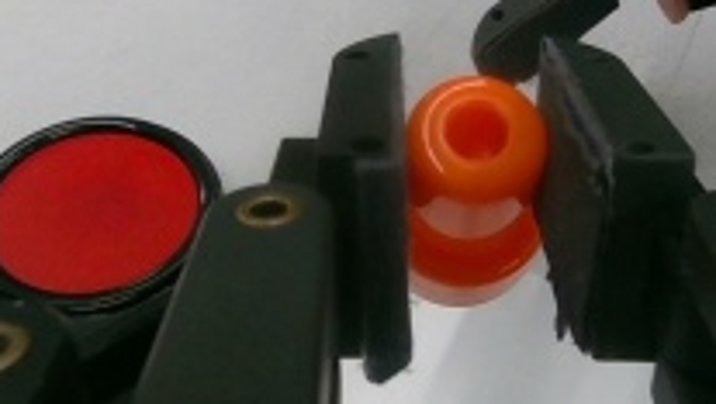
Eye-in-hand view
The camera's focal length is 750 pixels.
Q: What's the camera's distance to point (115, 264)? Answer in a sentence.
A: It's 203 mm away.
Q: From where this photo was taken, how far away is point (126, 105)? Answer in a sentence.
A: I'd estimate 253 mm.
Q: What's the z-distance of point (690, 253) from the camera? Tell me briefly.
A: About 75 mm from the camera.
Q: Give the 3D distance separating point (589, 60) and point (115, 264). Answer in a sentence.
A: It comes to 143 mm.
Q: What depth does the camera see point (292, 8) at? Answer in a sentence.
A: The depth is 291 mm.
